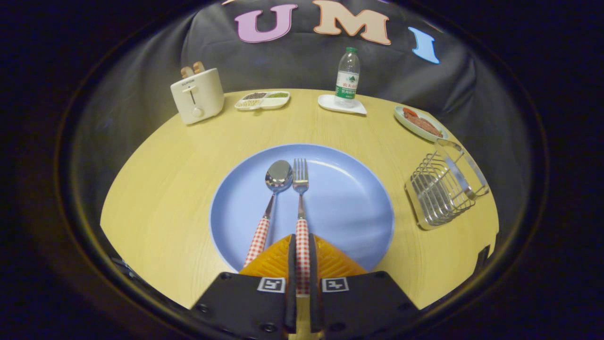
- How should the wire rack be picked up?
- Grip it gently by a sturdy part of its frame and keep it level so that it doesn't tip or bend.
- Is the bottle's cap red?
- No, the bottle's cap is green.
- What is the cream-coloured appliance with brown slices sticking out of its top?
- It is a toaster with bread in it.
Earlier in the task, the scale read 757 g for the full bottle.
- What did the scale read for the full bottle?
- 757 g
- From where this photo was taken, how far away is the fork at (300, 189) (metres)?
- Somewhere near 0.204m.
